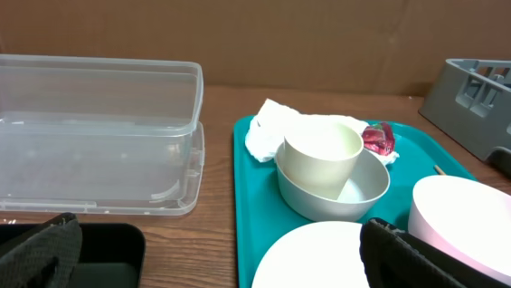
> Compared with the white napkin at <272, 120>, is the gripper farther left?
Yes
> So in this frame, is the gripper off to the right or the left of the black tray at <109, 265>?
Right
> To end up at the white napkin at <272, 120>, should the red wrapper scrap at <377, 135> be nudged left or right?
Left
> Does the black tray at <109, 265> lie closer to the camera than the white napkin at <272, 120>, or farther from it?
Closer
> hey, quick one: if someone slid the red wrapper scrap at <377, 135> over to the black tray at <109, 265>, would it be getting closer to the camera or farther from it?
Closer
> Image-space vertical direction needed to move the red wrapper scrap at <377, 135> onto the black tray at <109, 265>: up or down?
Down
